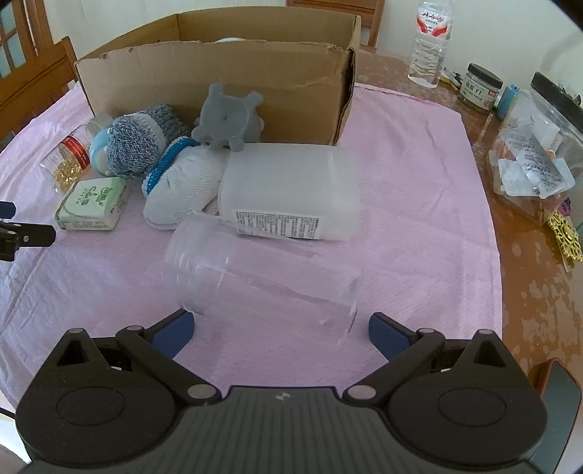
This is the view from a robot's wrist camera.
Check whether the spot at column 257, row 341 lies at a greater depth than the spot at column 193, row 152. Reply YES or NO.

NO

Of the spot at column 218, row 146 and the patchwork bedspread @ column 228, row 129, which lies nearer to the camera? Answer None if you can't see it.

None

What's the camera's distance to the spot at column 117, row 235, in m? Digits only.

0.178

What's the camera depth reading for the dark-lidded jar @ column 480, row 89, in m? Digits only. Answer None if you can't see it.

0.311

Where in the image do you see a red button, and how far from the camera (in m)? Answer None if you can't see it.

None

